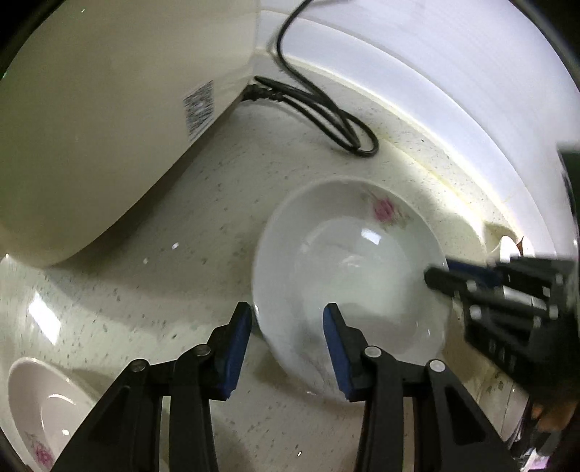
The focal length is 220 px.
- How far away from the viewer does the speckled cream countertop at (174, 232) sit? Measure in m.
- Approx. 0.121 m.
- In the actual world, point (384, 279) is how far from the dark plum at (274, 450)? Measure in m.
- I'd need a view that shows the dark plum, and this one doesn't.
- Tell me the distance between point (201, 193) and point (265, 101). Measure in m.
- Approx. 0.118 m.
